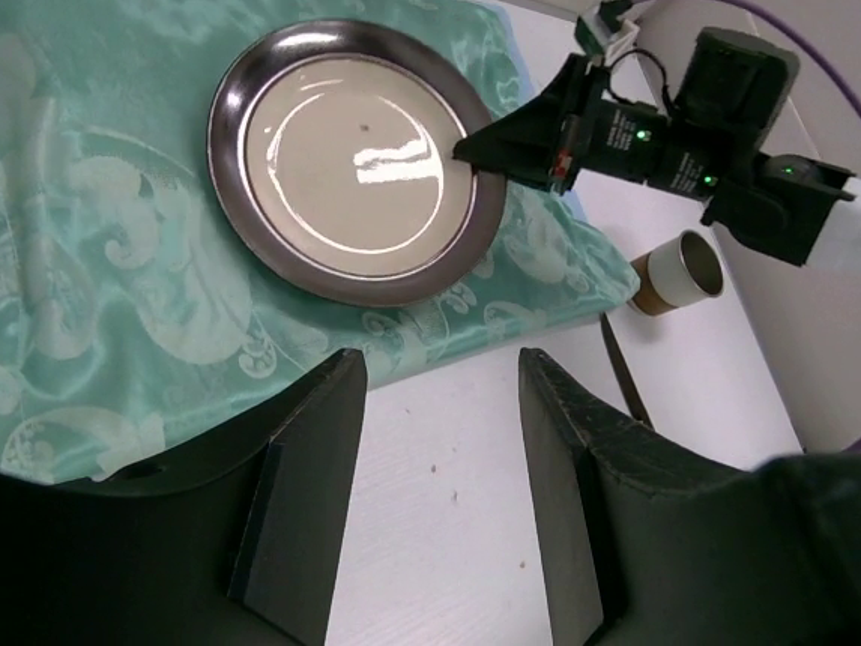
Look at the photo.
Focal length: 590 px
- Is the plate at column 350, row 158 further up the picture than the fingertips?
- Yes.
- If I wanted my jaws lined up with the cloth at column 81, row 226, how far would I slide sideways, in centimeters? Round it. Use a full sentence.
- Measured left/right from the fingertips, the cloth at column 81, row 226 sits 21 centimeters to the left.
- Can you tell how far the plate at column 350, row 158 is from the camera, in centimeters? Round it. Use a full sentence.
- Along the camera's viewing axis, the plate at column 350, row 158 is 45 centimeters out.
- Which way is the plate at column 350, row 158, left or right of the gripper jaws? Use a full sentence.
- In this image, the plate at column 350, row 158 sits on the gripper's left.
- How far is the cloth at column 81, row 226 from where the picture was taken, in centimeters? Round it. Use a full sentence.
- From where the picture was taken, the cloth at column 81, row 226 is about 34 centimeters away.
